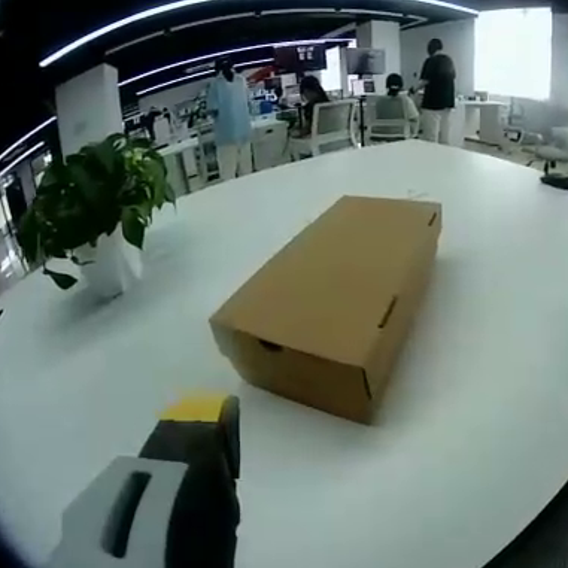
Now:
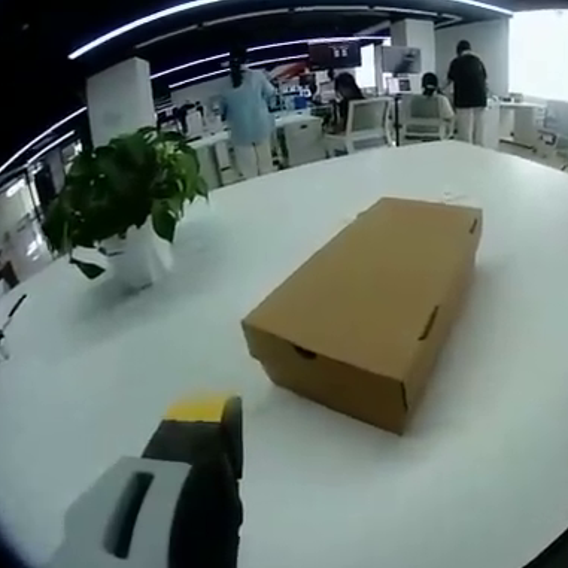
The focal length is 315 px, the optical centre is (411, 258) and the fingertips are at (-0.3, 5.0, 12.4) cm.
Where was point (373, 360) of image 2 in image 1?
[335, 349]
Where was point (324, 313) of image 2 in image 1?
[288, 307]
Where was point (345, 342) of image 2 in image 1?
[308, 334]
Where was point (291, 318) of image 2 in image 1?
[256, 314]
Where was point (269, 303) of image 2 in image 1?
[234, 300]
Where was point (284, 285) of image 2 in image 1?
[249, 281]
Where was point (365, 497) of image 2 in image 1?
[337, 488]
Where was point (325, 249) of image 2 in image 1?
[289, 247]
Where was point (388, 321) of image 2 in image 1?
[349, 311]
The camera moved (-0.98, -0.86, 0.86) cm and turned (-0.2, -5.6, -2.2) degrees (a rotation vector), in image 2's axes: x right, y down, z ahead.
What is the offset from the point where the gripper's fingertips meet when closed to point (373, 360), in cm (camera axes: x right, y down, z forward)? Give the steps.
Same point in image 1: (335, 349)
Lens distortion: small
With the camera's turn undone = (335, 349) rotated by (0.2, 5.6, 2.2) degrees = (364, 344)
Parallax in y = 344 − 360 = -16 px
Pixels from centre = 344 − 258 = 86 px
Depth = (focal length × move down − pixels from centre × move ahead) / parallax = (315 × (-0.86) − 86 × 0.86) / (-16) = (-270.9 − 73.96) / (-16) = -344.86 / (-16) = 21.6 cm
Right of the camera ≈ -2.7 cm
Down from the camera ≈ 7.3 cm
From the fingertips = (right, down, depth) − fingertips = (-2.7, 7.3, 21.6) − (-0.3, 5.0, 12.4) = (-2.4, 2.3, 9.2) cm
Between the fingers? no
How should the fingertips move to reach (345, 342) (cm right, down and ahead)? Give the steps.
Same point in image 1: (308, 334)
Lens distortion: too large to triangulate
Depth ≈ 22.7 cm
Right of the camera ≈ -5.0 cm
Down from the camera ≈ 6.3 cm
From the fingertips = (right, down, depth) − fingertips = (-5.0, 6.3, 22.7) − (-0.3, 5.0, 12.4) = (-4.7, 1.3, 10.3) cm
Between the fingers? no
